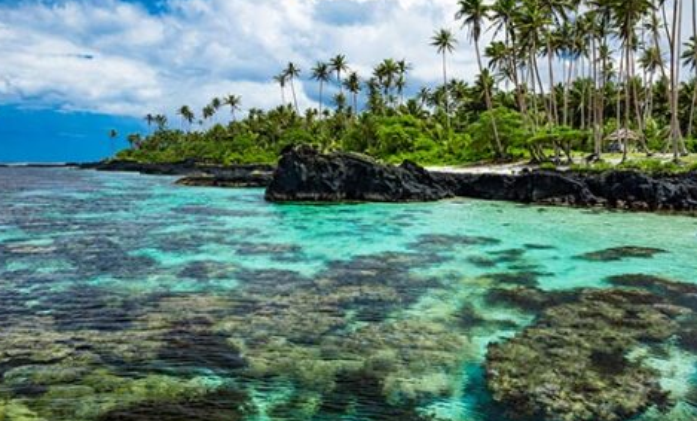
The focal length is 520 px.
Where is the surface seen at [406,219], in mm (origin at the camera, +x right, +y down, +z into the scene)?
(3946, 676, 35828)

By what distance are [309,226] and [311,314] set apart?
60.9ft

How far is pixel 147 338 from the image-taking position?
11.4 meters

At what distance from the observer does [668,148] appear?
65.3 m

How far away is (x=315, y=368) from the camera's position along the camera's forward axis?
9960 mm

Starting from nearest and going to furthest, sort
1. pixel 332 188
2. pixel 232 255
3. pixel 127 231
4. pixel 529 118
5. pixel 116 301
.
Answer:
pixel 116 301 < pixel 232 255 < pixel 127 231 < pixel 332 188 < pixel 529 118

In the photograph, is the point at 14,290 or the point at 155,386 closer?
the point at 155,386

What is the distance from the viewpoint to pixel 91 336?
11.4 metres

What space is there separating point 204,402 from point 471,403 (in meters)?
4.40

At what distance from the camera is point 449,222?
3381cm

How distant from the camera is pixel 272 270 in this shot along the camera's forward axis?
19475 millimetres

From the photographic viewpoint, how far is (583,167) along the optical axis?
51266 mm

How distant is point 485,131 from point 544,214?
100ft

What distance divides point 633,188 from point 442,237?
2382 cm

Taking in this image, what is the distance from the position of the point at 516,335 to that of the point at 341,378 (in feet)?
15.0

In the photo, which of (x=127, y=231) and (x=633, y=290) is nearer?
(x=633, y=290)

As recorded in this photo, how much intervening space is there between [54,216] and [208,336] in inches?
1230

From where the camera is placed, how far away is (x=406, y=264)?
20.7 meters

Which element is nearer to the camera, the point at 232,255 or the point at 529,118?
the point at 232,255

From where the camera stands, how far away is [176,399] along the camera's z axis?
27.5ft

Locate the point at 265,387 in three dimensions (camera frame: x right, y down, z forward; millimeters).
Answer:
(-1475, 3133, 9007)

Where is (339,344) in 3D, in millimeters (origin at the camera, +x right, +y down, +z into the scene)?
(-204, 2957, 11306)

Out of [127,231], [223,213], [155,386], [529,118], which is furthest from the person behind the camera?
[529,118]
